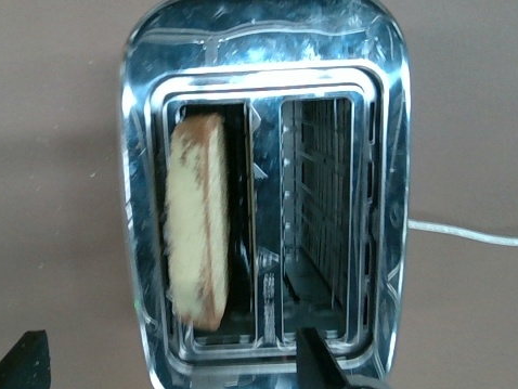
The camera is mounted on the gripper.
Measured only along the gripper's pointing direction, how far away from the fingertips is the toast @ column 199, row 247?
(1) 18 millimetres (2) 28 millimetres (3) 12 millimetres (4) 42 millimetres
(4)
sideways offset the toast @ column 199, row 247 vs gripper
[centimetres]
right 1.1 centimetres
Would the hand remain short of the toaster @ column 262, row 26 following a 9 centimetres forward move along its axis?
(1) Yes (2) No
(2)
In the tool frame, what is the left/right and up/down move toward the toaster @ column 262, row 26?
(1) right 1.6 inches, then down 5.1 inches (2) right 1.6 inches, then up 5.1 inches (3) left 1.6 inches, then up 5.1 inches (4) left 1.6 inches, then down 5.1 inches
(2)
